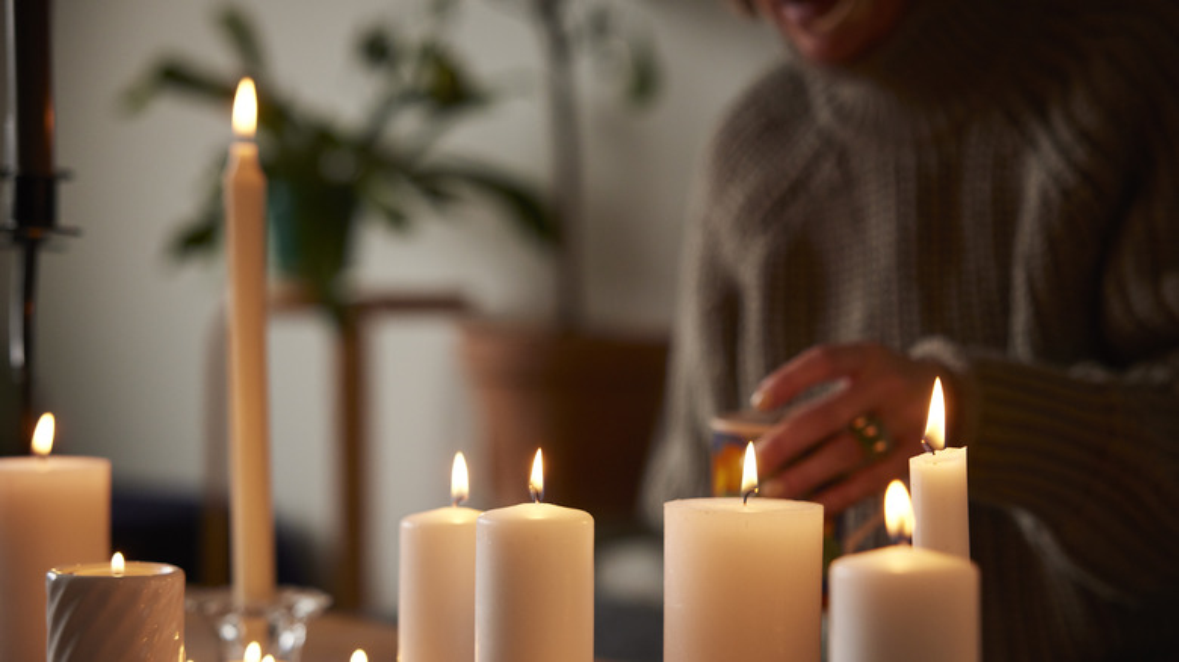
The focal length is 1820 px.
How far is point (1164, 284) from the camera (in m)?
1.285
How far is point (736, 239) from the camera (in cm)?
156.4
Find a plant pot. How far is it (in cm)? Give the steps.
Position in the image: (566, 411)
Edges: (464, 327), (641, 475)
Apparent size = √((641 − 464)² + (475 − 327)²) = 231 px
Actual size ≈ 26.8 cm
Depth = focal length × actual size / apparent size = 1820 × 26.8 / 231 = 211.2 cm
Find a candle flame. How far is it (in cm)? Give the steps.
Position in the image: (936, 420)
Edges: (933, 451), (939, 377)
Apparent size = √((939 − 933)² + (451 − 377)²) = 74 px
Actual size ≈ 3.2 cm
Depth = focal length × actual size / apparent size = 1820 × 3.2 / 74 = 78.7 cm
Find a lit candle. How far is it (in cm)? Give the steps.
Position in the image: (247, 355)
Edges: (242, 79), (251, 600)
Apparent size = √((251 − 242)² + (600 − 79)²) = 521 px
Actual size ≈ 27.9 cm
Depth = focal length × actual size / apparent size = 1820 × 27.9 / 521 = 97.5 cm
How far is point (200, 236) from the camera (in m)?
2.475
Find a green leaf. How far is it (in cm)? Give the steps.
Position in the image: (499, 194)
Edges: (433, 165), (557, 225)
Apparent size = √((557 − 433)² + (225 − 165)²) = 138 px
Actual size ≈ 18.1 cm
Depth = focal length × actual size / apparent size = 1820 × 18.1 / 138 = 238.7 cm
